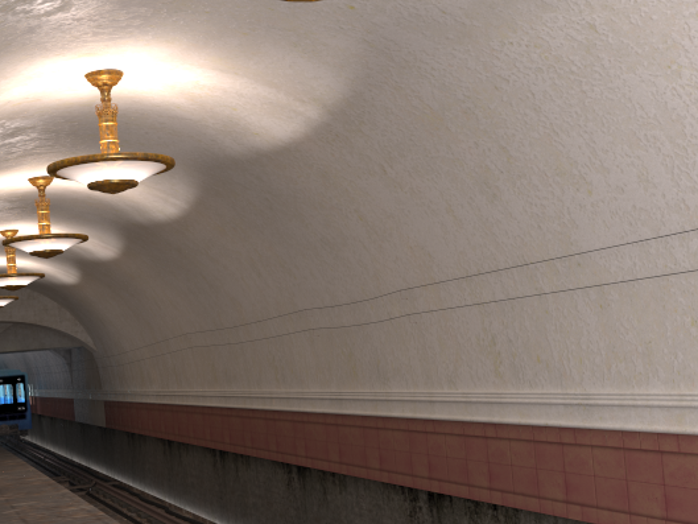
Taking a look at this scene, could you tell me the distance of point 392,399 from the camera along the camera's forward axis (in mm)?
11460

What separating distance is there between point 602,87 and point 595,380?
229 cm

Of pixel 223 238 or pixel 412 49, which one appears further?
pixel 223 238

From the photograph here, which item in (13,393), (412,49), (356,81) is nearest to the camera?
(412,49)

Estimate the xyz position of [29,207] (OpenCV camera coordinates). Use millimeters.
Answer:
(-4426, -750, 16105)

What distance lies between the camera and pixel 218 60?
890cm

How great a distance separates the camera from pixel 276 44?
8352mm

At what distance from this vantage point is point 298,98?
30.4 ft

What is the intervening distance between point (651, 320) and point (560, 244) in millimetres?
942

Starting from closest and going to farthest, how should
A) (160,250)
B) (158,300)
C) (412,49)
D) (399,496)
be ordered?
(412,49), (399,496), (160,250), (158,300)

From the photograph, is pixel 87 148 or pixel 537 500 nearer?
pixel 537 500

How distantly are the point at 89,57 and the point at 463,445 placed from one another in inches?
177

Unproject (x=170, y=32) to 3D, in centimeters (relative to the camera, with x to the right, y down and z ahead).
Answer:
(-126, -162, 831)

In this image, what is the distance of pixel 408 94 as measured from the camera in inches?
326

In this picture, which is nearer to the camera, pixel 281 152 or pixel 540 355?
pixel 540 355

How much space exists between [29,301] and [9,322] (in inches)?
35.3

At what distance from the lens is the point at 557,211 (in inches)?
313

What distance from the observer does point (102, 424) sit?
96.0 ft

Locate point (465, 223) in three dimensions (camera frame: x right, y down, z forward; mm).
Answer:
(893, -292, 9116)

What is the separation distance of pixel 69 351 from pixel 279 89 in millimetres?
26467

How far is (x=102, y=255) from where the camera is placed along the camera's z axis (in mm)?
19349

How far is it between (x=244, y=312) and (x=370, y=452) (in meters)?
3.91

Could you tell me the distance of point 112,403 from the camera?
90.3ft
